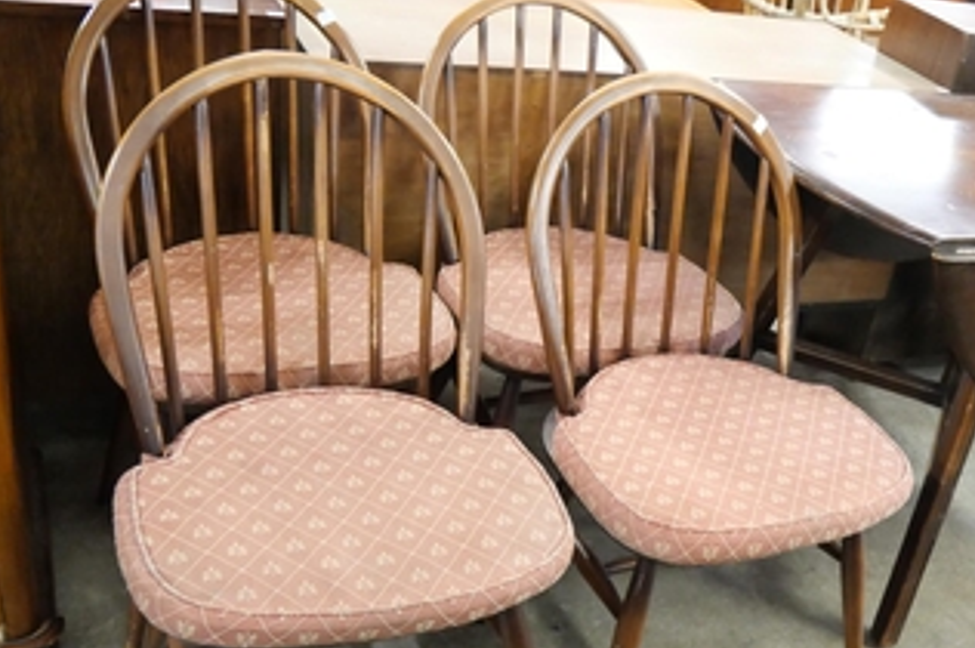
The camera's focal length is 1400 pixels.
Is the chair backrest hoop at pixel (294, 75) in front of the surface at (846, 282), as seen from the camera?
Yes.
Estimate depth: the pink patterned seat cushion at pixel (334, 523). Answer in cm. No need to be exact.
133 centimeters.
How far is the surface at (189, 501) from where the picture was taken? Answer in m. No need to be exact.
1.32 meters.
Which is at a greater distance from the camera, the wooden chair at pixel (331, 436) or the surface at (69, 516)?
The surface at (69, 516).
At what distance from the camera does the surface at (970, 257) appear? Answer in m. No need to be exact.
1.55 meters.
